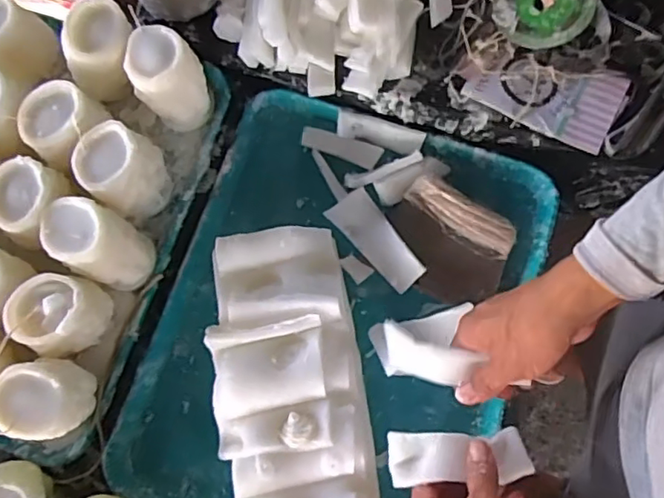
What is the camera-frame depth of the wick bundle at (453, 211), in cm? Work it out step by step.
Edges: (410, 185), (512, 248)
Real size across the view ~ 12.3 cm
Size in pixels = sqrt((512 - 410)**2 + (248 - 185)**2) = 120 px
Focal length ~ 590 px
Depth = focal length * real size / size in pixels = 590 * 12.3 / 120 = 60.5 cm
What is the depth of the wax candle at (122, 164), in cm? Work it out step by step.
Edges: (78, 140), (169, 199)
Real size across the view ~ 10.8 cm
Size in pixels = sqrt((169 - 78)**2 + (199 - 140)**2) = 108 px
Depth = focal length * real size / size in pixels = 590 * 10.8 / 108 = 59.0 cm
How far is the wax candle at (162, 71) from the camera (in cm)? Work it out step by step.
Edges: (132, 32), (204, 123)
Real size across the view ~ 11.9 cm
Size in pixels = sqrt((204 - 132)**2 + (123 - 32)**2) = 116 px
Depth = focal length * real size / size in pixels = 590 * 11.9 / 116 = 60.5 cm
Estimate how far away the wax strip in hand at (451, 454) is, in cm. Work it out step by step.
Edges: (388, 463), (530, 458)
Real size across the view ~ 11.5 cm
Size in pixels = sqrt((530 - 388)**2 + (463 - 458)**2) = 142 px
Depth = focal length * real size / size in pixels = 590 * 11.5 / 142 = 47.8 cm
